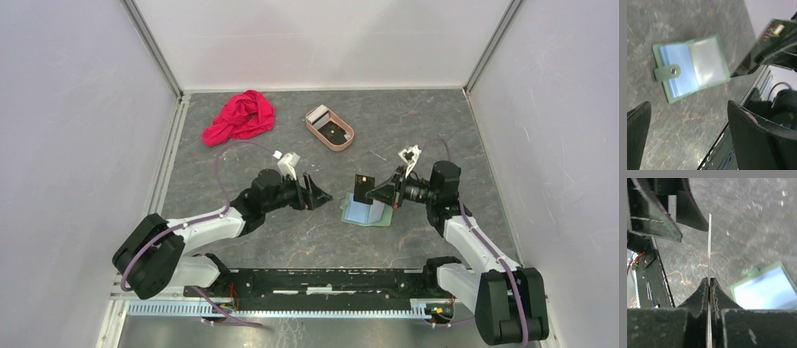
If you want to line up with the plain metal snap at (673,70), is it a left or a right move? Left
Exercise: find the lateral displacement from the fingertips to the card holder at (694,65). Right by 1 centimeter
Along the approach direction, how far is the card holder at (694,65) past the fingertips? 15 centimeters
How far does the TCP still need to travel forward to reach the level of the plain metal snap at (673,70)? 10 centimeters
